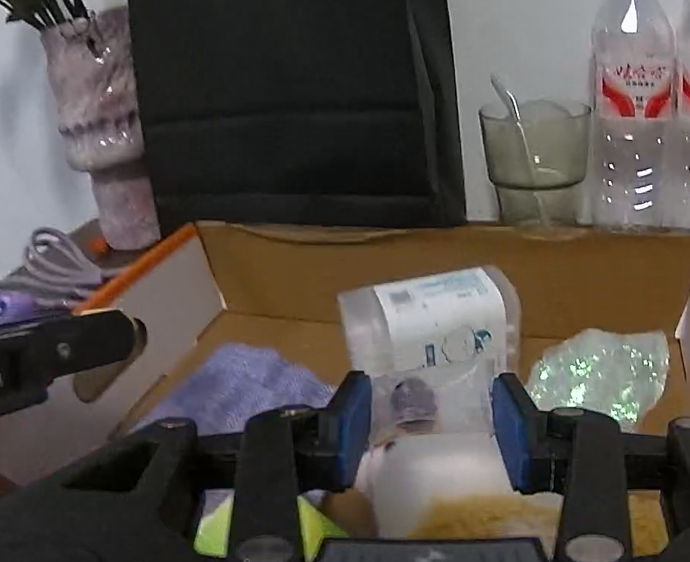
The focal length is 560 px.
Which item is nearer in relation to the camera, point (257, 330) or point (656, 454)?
point (656, 454)

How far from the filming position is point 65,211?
75.9 cm

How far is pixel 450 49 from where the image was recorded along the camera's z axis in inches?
16.24

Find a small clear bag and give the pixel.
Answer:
(423, 404)

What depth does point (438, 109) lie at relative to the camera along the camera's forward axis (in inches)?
15.15

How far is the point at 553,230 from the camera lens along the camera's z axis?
0.950ft

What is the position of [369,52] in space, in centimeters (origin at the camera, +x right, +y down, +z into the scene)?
(1.3, -15.1, 35.0)

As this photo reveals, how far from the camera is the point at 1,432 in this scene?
0.761 ft

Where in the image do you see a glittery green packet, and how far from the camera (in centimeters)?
(604, 374), 21.2 centimeters

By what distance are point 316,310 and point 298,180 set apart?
10.8cm

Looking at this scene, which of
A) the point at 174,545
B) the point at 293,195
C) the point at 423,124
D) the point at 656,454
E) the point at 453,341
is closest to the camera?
the point at 174,545

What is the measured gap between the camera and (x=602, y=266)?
0.930ft

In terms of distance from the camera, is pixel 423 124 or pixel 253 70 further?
pixel 253 70

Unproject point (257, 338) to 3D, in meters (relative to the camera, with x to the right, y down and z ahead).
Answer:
(-0.059, 0.039, 0.376)

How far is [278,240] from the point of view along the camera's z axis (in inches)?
14.18

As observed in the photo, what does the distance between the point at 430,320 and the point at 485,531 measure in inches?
4.61

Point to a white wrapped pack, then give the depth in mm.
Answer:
[431,321], 254 mm

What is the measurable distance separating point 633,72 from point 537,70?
0.10 m

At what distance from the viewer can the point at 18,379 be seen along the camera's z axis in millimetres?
125
